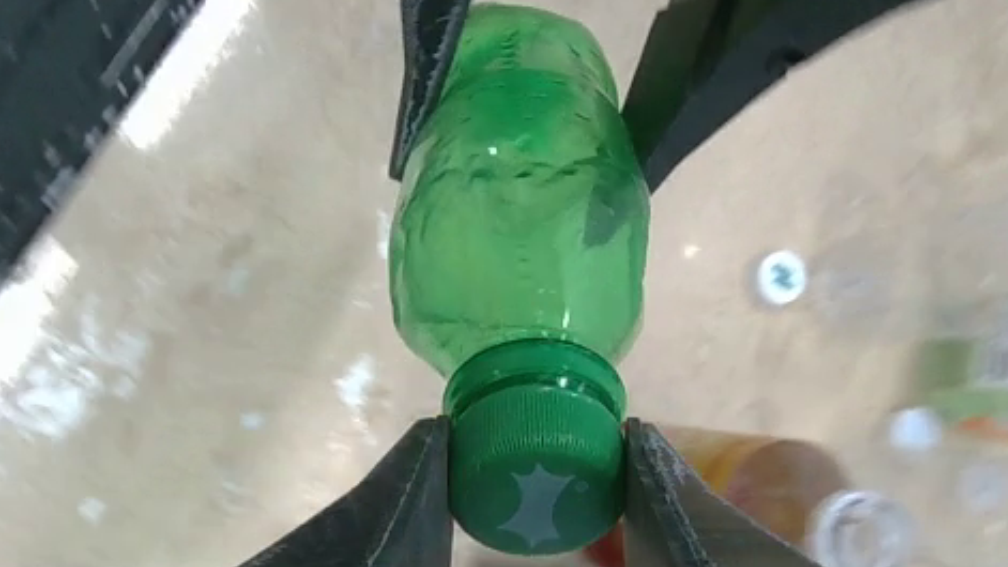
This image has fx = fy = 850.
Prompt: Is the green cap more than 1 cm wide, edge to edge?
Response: yes

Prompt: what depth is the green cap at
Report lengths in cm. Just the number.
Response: 13.3

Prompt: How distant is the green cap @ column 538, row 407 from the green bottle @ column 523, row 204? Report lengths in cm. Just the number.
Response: 4.7

